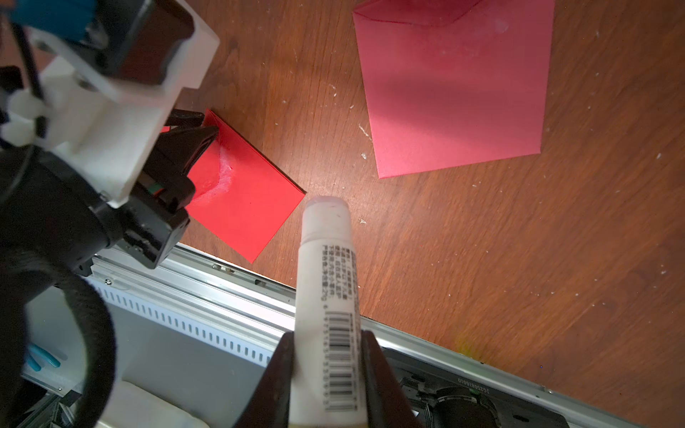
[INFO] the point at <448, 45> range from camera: 149 mm
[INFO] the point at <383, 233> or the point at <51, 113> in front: The point at <51, 113>
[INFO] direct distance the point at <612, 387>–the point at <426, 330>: 167 mm
